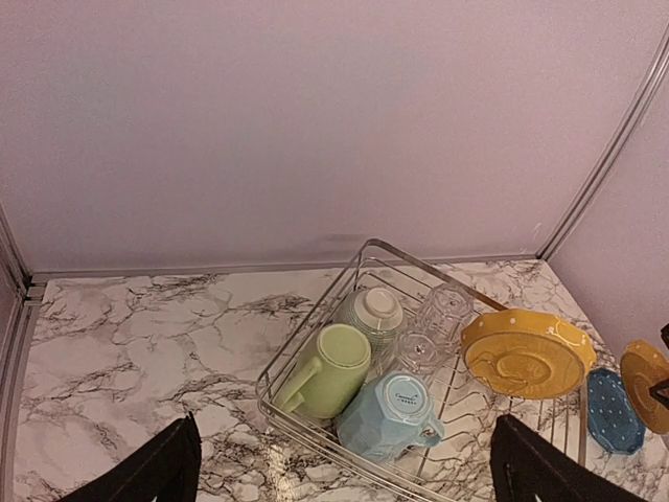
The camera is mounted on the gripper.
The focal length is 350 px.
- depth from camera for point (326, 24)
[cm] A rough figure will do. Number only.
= 35
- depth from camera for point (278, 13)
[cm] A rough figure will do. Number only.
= 33
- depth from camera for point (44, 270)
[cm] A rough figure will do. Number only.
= 45
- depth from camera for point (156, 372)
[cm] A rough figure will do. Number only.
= 40
